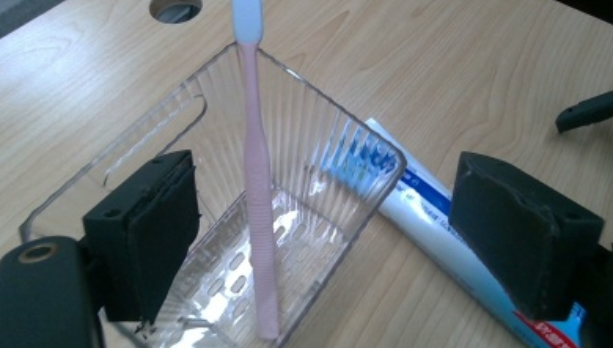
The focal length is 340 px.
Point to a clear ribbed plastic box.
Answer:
[340,145]

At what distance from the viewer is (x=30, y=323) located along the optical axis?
0.166 feet

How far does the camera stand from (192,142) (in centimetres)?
15.8

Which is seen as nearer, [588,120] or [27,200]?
[27,200]

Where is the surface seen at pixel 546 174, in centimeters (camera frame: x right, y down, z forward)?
(18.2, 0.0, 25.9)

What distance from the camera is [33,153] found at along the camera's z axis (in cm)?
24.3

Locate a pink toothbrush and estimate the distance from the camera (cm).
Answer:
(260, 192), 16.0 cm

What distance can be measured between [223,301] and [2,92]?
24.6 cm

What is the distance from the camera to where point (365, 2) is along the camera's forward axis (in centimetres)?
33.5

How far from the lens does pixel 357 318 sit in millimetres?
207

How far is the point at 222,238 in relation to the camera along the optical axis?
221 mm

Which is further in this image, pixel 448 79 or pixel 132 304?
pixel 448 79

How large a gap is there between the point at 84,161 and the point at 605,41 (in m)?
0.47

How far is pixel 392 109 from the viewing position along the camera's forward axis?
0.914 ft

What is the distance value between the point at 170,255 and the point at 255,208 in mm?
78

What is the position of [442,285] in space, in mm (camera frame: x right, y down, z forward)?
(87, 72, 218)

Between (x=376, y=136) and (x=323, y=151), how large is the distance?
38mm

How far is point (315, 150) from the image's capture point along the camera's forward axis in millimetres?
173

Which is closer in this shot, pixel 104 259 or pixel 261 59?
pixel 104 259
